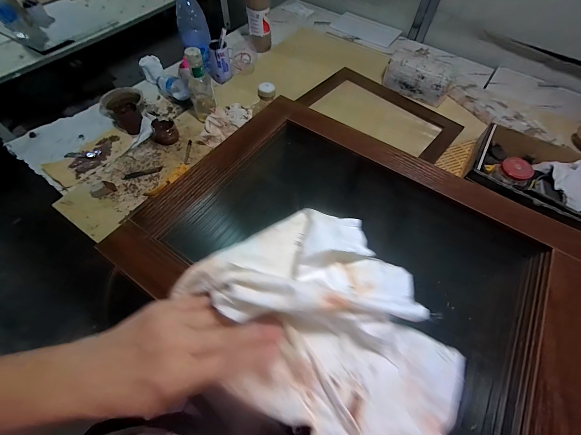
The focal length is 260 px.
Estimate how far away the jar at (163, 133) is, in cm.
75.5
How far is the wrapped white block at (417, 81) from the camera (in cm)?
89.6
